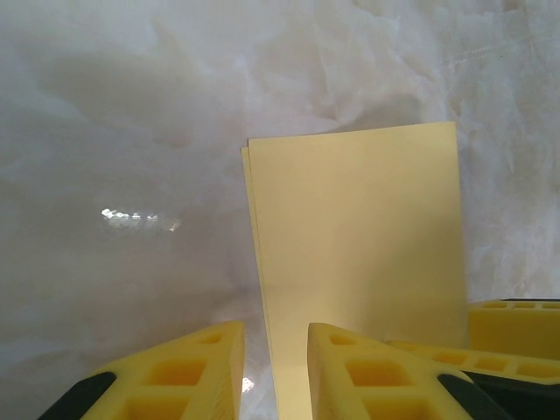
Relative to the camera, point column 240, row 337 sits at a depth of 8.5 cm.
Seen from the camera, point column 525, row 77 lies at a depth of 21.1 cm.
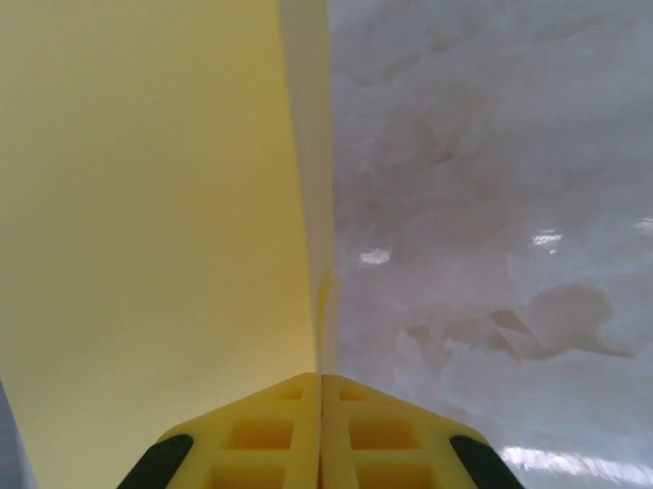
Relative to the camera, point column 393, row 183 sits at a depth of 17.8 cm.
Seen from the camera, point column 559, row 341 lies at a depth of 14.9 cm.
